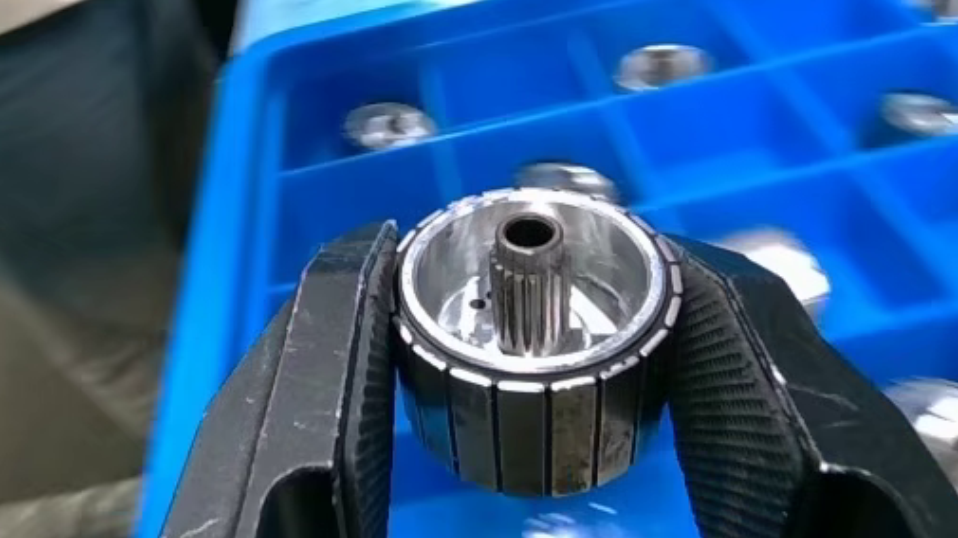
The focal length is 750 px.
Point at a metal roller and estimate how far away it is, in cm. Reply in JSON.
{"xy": [534, 332], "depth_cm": 8.3}
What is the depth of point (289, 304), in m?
0.078
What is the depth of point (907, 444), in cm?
6.0
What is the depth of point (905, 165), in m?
0.199
